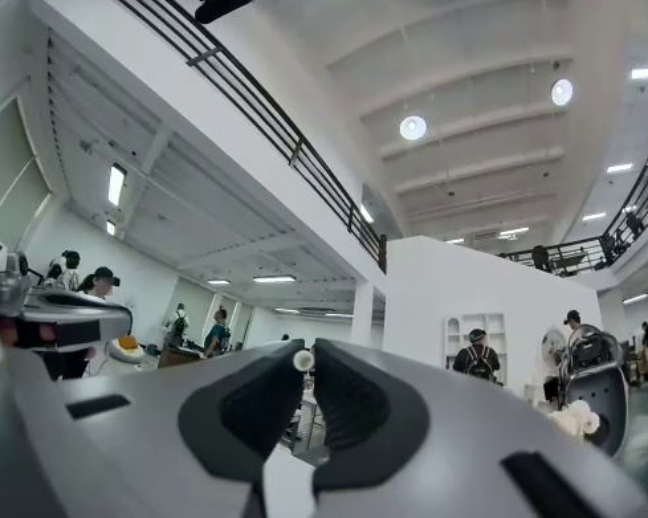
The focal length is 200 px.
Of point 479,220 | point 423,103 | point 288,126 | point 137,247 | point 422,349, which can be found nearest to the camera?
point 288,126

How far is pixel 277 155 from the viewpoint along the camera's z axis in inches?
76.02

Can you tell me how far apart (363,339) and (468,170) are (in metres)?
5.794

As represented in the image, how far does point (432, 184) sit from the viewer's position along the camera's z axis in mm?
5840

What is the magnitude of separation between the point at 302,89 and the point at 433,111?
3.457m

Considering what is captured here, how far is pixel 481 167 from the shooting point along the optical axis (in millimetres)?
4835

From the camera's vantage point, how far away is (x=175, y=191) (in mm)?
2258

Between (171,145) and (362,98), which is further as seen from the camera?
(362,98)

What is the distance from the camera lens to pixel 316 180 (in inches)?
112.44

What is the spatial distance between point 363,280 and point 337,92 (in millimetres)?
4277

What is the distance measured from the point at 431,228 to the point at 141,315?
11109mm

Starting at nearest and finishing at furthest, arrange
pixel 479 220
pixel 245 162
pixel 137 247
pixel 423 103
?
1. pixel 245 162
2. pixel 423 103
3. pixel 137 247
4. pixel 479 220

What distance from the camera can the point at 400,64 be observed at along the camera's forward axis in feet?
10.097

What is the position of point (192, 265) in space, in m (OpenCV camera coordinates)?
(-3.582, 0.238, 4.842)

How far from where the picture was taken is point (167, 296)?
5.462 metres

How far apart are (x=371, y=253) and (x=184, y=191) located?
3594mm

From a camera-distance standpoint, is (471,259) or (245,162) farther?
(471,259)

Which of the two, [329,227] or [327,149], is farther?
[327,149]

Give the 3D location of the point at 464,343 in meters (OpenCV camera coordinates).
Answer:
(2.316, 1.427, 2.872)

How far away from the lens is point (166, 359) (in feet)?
10.586

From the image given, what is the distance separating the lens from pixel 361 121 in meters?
4.631

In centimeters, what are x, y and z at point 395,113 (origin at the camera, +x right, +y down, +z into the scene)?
(191.3, -369.9, 425.8)

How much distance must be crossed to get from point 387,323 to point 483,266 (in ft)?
7.046
